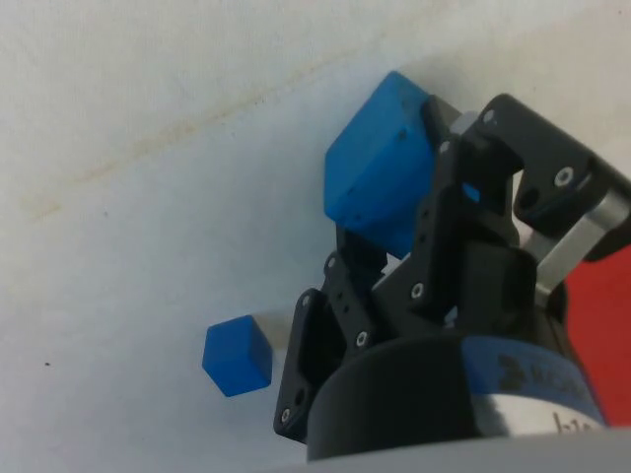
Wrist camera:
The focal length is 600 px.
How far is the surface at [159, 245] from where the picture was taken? 0.311 m
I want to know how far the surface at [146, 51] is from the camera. 0.249 m
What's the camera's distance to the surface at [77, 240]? 0.309 m
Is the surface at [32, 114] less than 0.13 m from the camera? No
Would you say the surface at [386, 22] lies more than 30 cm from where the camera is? No
